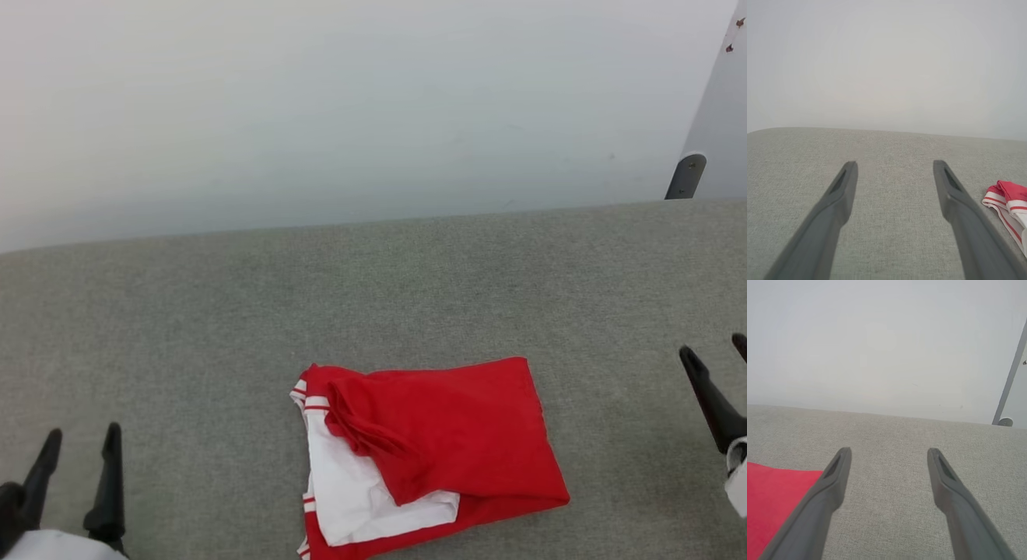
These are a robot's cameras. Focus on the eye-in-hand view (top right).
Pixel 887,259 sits 7 inches from the camera.
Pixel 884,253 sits 8 inches from the camera.
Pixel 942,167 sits 4 inches from the camera.
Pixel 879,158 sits 12 inches from the camera.
